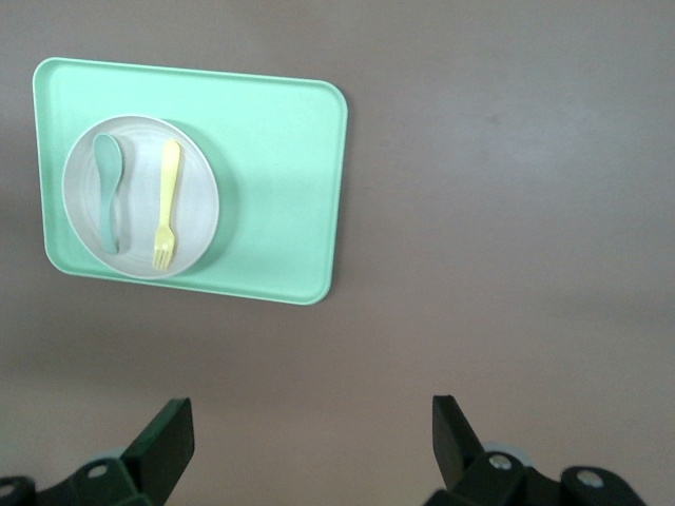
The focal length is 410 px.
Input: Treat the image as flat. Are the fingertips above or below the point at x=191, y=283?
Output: Below
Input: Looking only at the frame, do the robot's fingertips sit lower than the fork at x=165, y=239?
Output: Yes
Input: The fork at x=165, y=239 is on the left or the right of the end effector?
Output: Left
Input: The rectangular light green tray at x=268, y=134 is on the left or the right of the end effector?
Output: Left
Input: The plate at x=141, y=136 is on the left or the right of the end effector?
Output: Left
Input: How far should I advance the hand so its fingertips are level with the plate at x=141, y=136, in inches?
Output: 13.6 in
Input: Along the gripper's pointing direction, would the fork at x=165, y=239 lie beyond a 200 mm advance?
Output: Yes
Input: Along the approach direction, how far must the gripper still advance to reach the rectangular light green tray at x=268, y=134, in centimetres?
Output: 33.3 cm
